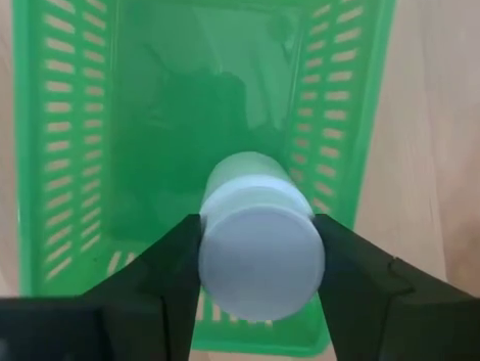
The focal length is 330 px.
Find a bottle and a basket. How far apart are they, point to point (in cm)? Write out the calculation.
Bottle: pixel (259, 238), depth: about 8.5 cm
Basket: pixel (61, 146), depth: about 12.7 cm
Gap in the image plane: about 7.6 cm
Depth gap = 12.7 - 8.5 = 4.2 cm
Straight-line distance = sqrt(gap in the image plane^2 + depth gap^2) = sqrt(7.6^2 + 4.2^2) = 8.7 cm
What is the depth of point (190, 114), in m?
0.158
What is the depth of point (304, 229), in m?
0.085
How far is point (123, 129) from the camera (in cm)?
15.8
